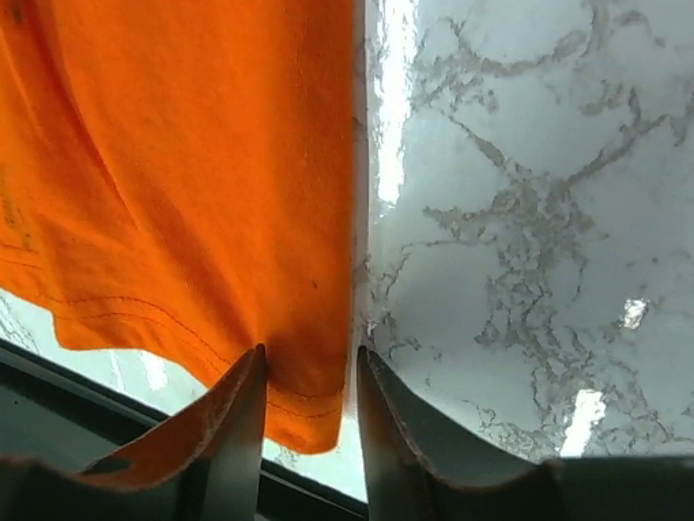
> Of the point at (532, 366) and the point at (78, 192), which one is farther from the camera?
My answer is the point at (78, 192).
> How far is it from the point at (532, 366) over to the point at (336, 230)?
My estimate is 5.7 centimetres.
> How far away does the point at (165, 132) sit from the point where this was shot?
Roughly 13.9 centimetres.
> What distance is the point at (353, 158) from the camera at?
I'd say 12.3 centimetres.
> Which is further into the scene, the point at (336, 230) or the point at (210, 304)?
It would be the point at (210, 304).
